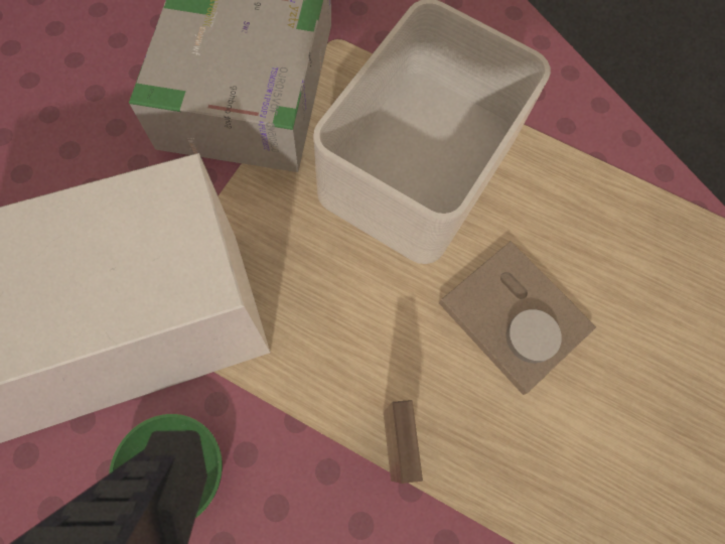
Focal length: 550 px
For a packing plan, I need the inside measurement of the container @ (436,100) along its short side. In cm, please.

~8.1 centimeters.

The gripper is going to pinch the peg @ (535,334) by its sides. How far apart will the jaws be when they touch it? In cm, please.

~2.8 centimeters.

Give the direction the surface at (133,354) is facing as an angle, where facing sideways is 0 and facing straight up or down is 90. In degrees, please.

~0 degrees.

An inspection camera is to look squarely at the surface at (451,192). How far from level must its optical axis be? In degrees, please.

~90 degrees.

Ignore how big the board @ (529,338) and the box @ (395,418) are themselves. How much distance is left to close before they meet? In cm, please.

~5.7 centimeters.

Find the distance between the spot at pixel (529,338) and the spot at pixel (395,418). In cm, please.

~9.6 centimeters.

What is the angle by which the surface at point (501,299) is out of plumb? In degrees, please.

~90 degrees.

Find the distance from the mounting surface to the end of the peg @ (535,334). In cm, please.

~0.7 centimeters.

